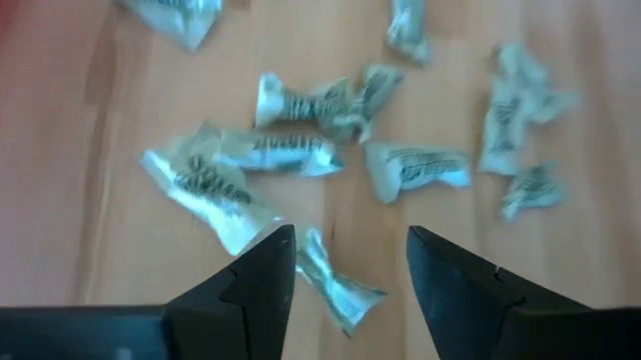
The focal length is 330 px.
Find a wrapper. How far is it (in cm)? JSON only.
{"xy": [535, 191], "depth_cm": 18.4}
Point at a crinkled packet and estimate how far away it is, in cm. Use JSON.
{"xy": [406, 166], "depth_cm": 16.1}
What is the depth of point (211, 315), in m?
0.04
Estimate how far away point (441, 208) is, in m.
0.17
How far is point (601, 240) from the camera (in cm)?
19.9
